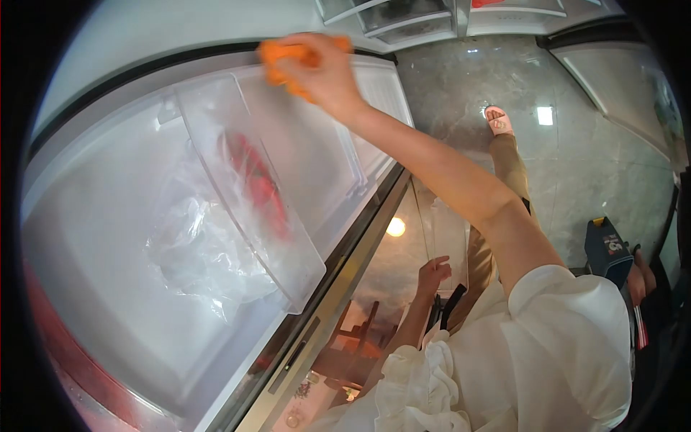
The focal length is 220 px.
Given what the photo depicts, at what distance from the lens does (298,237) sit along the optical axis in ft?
0.776

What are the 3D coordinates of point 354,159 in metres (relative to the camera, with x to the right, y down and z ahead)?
(-0.010, -0.139, 0.470)

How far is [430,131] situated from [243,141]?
97.7 cm

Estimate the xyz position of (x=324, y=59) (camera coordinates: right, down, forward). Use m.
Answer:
(-0.042, -0.193, 0.206)

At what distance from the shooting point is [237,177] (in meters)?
0.172

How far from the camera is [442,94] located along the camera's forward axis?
84.3 centimetres

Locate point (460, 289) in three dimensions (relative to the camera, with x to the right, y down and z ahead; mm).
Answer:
(233, 154, 451)

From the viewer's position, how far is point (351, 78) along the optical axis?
224 millimetres

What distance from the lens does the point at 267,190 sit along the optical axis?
0.656 ft

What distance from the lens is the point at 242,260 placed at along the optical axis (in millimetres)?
179

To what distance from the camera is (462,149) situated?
0.964m

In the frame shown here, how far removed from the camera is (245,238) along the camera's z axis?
174 millimetres

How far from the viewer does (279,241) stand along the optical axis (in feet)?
0.707
